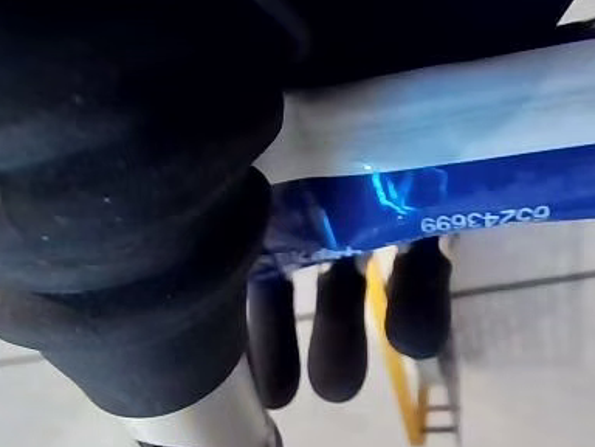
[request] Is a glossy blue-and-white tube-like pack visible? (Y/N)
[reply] Y.
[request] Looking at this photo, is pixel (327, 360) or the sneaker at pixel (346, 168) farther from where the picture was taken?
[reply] The camera can't see the sneaker from here.
